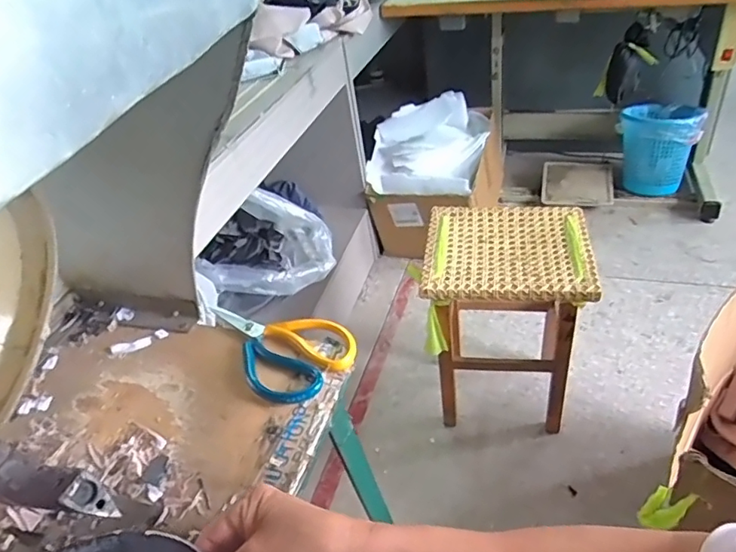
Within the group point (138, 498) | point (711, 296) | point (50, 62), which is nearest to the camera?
point (50, 62)

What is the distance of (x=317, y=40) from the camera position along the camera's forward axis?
1431 mm

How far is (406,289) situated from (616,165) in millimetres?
1033

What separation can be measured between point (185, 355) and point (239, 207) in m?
0.752

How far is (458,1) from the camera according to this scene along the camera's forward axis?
172.9 centimetres

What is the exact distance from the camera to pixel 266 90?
1.250m

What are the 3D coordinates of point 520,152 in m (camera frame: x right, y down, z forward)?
(0.686, -0.552, 2.374)

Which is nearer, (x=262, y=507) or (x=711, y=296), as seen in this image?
(x=262, y=507)

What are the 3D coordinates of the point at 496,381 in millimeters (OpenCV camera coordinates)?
(345, 281, 1420)

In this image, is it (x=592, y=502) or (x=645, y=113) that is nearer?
(x=592, y=502)

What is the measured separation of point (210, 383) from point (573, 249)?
0.801 meters

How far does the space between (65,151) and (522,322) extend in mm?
1558

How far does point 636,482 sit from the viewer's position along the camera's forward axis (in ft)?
3.943

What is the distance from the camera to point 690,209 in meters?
1.902

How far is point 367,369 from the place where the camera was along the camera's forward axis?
1.600 m

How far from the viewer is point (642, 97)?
6.263 feet

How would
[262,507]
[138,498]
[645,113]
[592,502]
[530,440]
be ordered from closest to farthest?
[262,507], [138,498], [592,502], [530,440], [645,113]

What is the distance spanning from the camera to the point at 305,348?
0.549m

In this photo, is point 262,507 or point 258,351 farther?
point 258,351

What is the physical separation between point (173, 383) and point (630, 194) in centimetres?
192.1

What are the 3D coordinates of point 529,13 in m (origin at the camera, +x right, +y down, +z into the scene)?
(0.507, -0.821, 1.655)

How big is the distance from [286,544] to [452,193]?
4.732 feet

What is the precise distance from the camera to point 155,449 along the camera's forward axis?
0.485 meters
